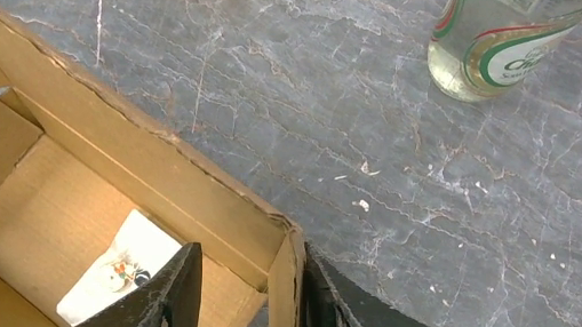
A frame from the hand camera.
Q: Where would you grab the white card at x=141, y=248, its right or left side, to pull it out toward the nearest side edge of the image?
A: left
Q: Suppose the white card at x=141, y=248 stays put and the gripper edges left from the camera's view. Does the gap between them shrink?
A: yes
